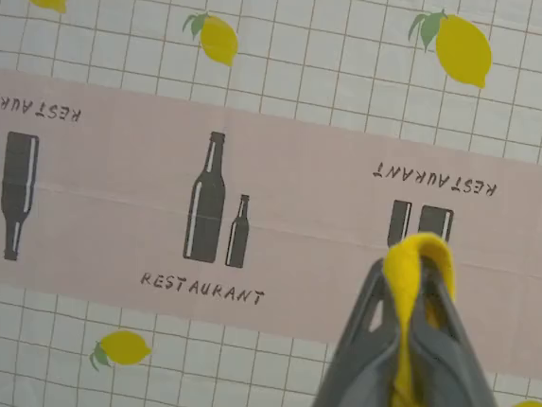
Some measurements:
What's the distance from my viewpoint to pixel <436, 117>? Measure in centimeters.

That's 62.1 cm.

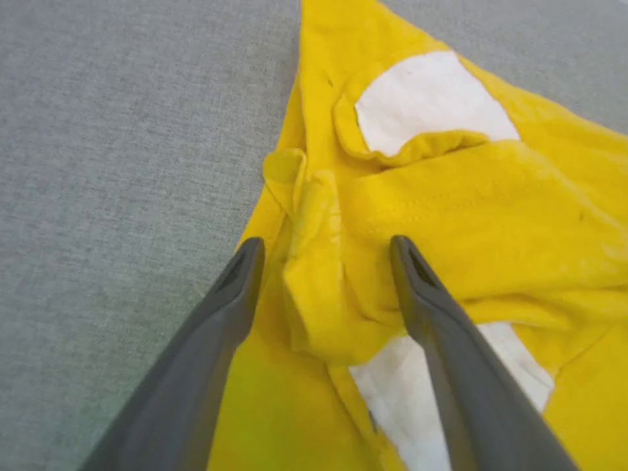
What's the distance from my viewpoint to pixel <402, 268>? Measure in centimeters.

That's 10.0 cm.

